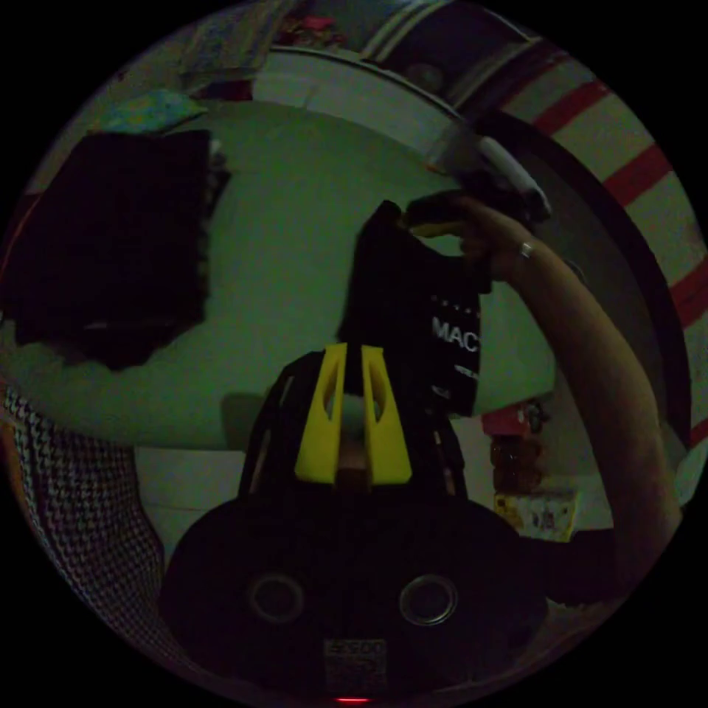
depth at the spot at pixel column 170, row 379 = 28 cm.
